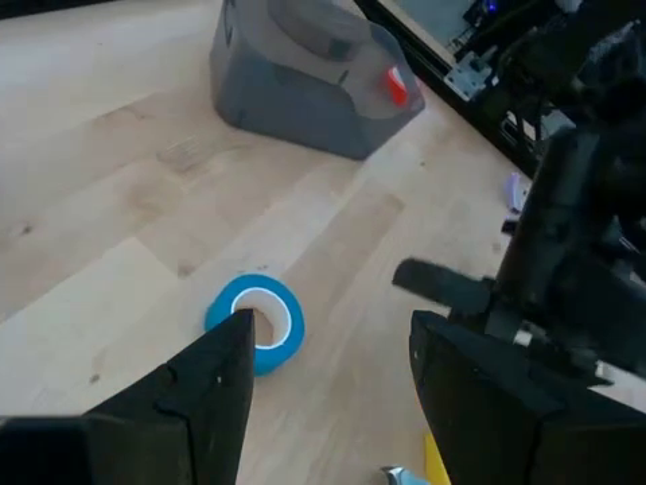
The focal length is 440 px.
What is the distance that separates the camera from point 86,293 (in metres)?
0.250

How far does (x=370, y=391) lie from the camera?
12.65 inches

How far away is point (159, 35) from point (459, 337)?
433 millimetres

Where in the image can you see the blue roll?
[257, 321]

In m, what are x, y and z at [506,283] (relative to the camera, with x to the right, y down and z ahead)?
(0.111, 0.025, 0.275)

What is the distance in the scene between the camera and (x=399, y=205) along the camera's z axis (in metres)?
0.469

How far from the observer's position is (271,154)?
1.333 ft

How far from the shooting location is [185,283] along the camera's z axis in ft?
0.945

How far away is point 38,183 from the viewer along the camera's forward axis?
0.884 feet

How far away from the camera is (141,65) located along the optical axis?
1.242ft

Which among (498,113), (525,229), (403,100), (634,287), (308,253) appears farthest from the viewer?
(498,113)

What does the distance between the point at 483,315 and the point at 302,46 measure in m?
0.422

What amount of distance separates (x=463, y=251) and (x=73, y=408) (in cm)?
39.7

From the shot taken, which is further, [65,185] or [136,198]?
[136,198]

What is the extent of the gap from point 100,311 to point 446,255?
13.29 inches

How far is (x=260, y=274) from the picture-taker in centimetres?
29.4

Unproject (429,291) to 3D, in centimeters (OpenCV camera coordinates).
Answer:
(5.8, 2.7, 24.5)

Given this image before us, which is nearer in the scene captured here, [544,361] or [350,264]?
[544,361]
